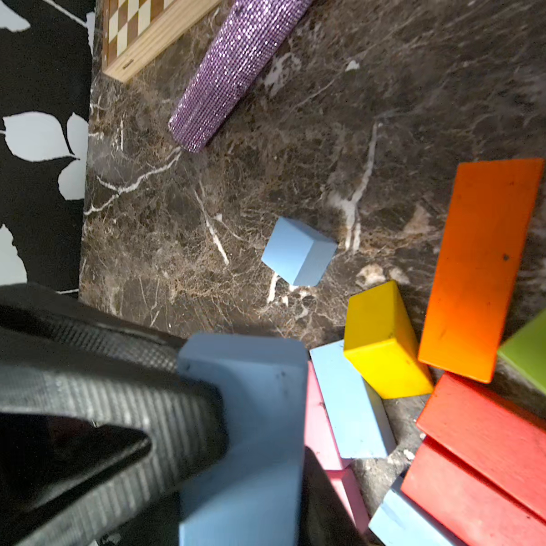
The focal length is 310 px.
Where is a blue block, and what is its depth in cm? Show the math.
Pixel: (354, 404)
Edges: (326, 409), (377, 394)
Apparent size = √((377 − 326)² + (409 − 394)²) = 53 px
Actual size ≈ 3.0 cm
Depth = focal length × actual size ÷ apparent size = 310 × 3.0 ÷ 53 = 17.5 cm
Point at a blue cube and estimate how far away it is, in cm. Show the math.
Pixel: (299, 251)
Edges: (269, 239), (326, 269)
Apparent size = √((326 − 269)² + (269 − 239)²) = 64 px
Actual size ≈ 4.1 cm
Depth = focal length × actual size ÷ apparent size = 310 × 4.1 ÷ 64 = 19.9 cm
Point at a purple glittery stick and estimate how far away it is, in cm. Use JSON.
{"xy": [260, 23], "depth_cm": 20.2}
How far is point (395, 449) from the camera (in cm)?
17.3
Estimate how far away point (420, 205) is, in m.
0.16
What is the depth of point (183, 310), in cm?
31.9
